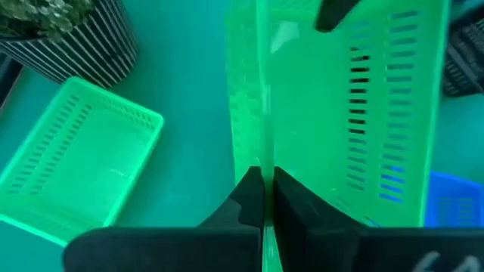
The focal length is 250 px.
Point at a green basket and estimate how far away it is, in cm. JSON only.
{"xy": [72, 170], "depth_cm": 29.0}
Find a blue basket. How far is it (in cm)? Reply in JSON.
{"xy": [454, 204], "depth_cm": 30.3}
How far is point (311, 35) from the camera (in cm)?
16.9
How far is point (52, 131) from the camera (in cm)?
26.1
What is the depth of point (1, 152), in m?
0.288
